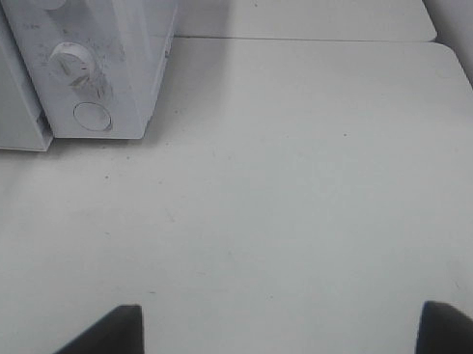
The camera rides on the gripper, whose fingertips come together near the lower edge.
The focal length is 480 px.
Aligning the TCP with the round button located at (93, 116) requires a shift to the left.
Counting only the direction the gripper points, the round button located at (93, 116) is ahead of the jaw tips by 39 centimetres.
